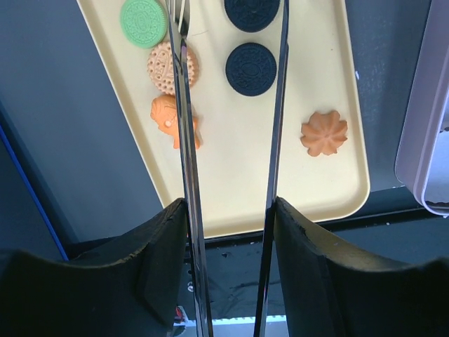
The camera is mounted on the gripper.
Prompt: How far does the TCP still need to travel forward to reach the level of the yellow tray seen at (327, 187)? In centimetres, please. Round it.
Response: 9 cm

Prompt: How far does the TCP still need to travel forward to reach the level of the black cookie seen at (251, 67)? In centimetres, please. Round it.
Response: 14 cm

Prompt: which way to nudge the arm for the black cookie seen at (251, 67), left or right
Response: right

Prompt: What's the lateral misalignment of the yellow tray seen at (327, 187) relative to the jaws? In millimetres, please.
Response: 102 mm to the right

